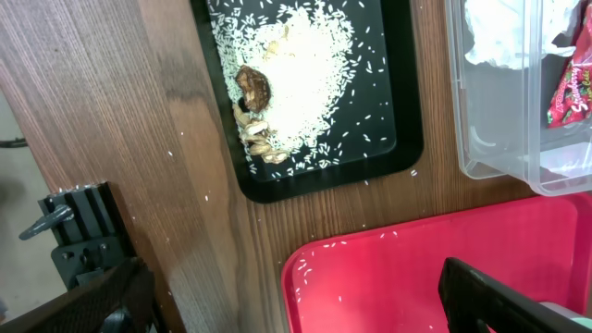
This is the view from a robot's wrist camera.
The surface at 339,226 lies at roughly 0.361 meters from the camera.
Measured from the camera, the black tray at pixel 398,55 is 0.312 meters away.
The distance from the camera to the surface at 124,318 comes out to 0.083 meters.
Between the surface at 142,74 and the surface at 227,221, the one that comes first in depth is the surface at 142,74.
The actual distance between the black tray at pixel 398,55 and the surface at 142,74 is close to 0.261 meters.
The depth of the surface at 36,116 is 0.296 meters.
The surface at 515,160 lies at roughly 0.296 meters from the camera.
